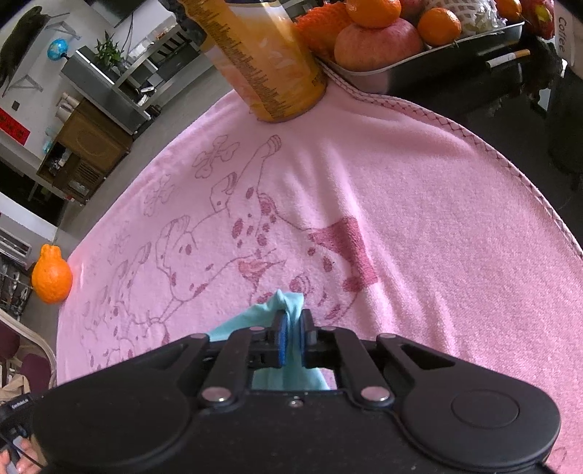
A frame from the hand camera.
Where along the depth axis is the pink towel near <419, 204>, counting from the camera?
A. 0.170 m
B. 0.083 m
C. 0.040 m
A
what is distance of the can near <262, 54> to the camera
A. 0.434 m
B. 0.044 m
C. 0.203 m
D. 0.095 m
C
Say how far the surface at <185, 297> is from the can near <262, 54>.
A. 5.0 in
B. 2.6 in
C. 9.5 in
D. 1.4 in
C
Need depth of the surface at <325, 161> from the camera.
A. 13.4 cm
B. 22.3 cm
B
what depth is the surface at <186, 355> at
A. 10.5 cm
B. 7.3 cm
B
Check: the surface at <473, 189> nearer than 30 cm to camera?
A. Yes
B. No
A
